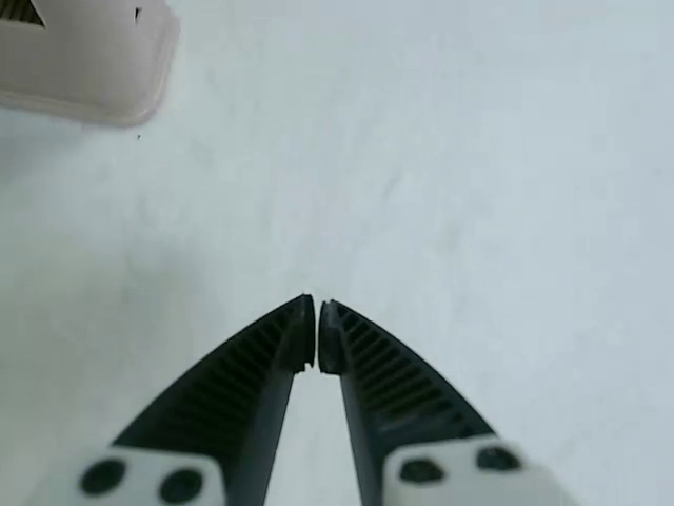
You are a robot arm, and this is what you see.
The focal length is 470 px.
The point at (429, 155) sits 25.6 centimetres from the camera.
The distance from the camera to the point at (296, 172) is 23.9 centimetres.
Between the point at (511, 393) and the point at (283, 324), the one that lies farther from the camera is the point at (511, 393).
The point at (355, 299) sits 22.6 centimetres from the camera.
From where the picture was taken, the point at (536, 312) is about 24.1 centimetres away.
